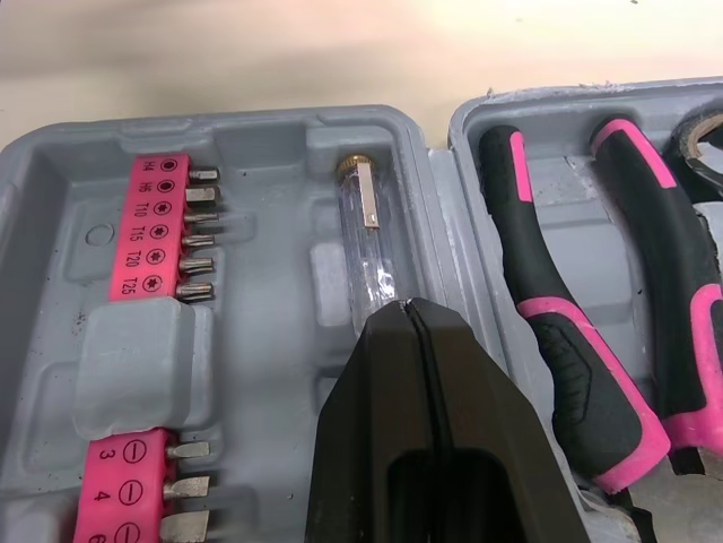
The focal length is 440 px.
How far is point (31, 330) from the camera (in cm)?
11.5
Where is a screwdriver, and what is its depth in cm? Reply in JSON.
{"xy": [611, 436], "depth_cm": 9.3}
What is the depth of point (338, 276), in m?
0.118
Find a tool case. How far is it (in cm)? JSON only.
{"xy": [275, 334], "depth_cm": 11.5}
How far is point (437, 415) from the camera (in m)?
0.062
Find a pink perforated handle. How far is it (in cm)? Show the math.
Location: (151, 223)
Edges: (121, 224), (183, 231)
Size in pixels = √((183 - 121)² + (231 - 224)²) = 62 px
Real size ≈ 1.7 cm
Distance = focal length · real size / size in pixels = 440 · 1.7 / 62 = 12.1 cm
